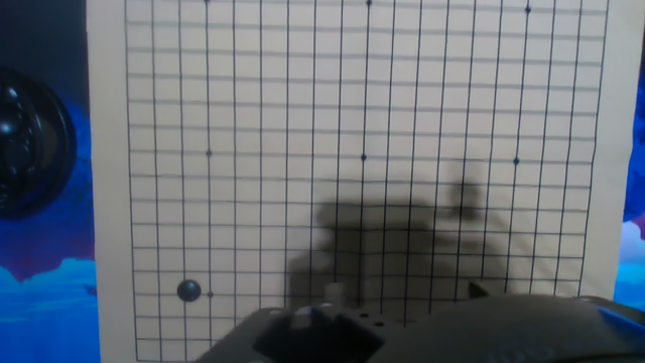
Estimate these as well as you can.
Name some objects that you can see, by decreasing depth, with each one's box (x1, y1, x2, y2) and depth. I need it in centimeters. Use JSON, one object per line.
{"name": "black go stone", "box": [177, 279, 202, 302], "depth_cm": 43.3}
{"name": "black round bowl", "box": [0, 68, 77, 219], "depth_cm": 37.1}

